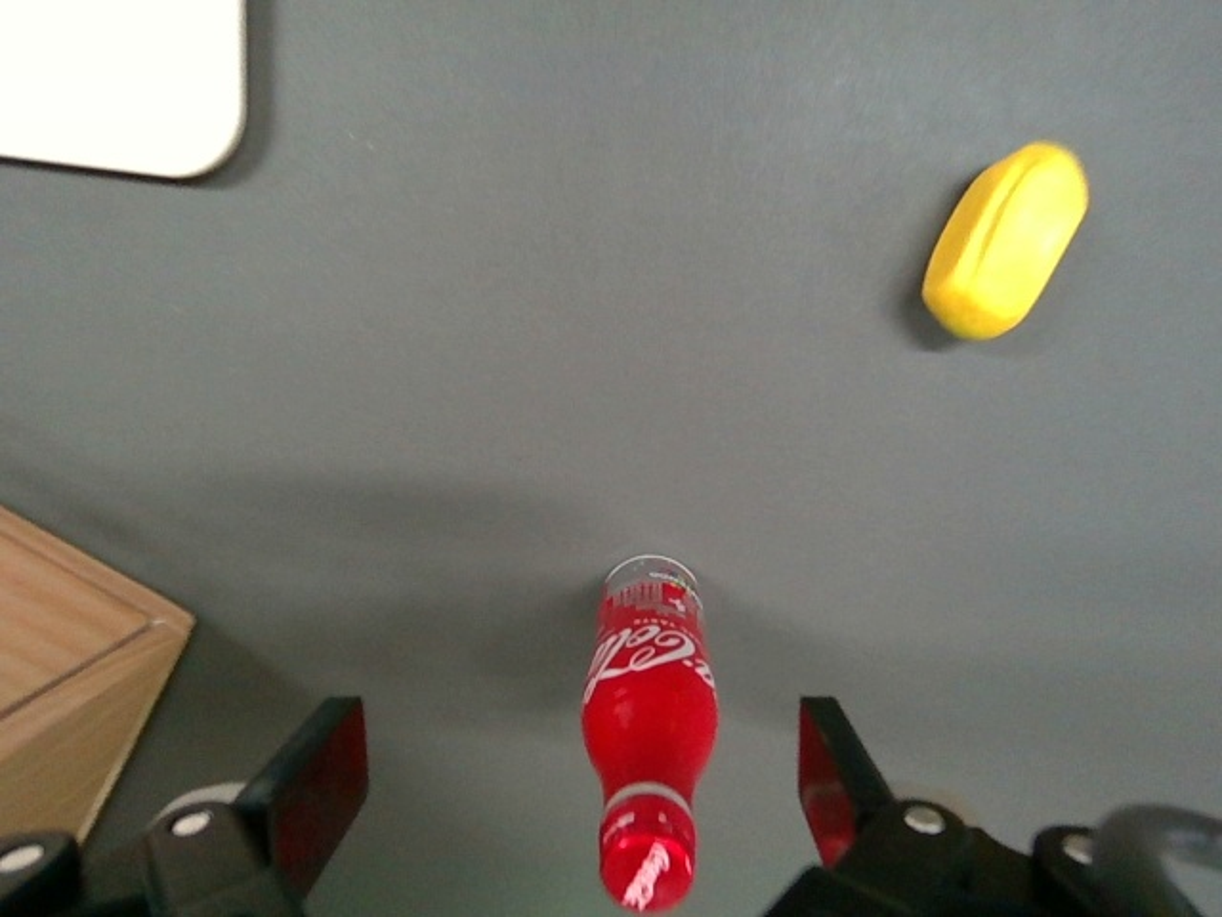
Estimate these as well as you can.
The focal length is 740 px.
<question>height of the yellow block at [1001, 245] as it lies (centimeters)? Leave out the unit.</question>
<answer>4.6</answer>
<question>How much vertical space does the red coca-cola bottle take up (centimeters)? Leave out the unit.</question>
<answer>18.2</answer>
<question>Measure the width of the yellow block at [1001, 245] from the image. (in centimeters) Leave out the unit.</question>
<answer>4.9</answer>
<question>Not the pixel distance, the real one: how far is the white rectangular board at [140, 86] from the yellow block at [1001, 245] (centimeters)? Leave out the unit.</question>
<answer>38.4</answer>
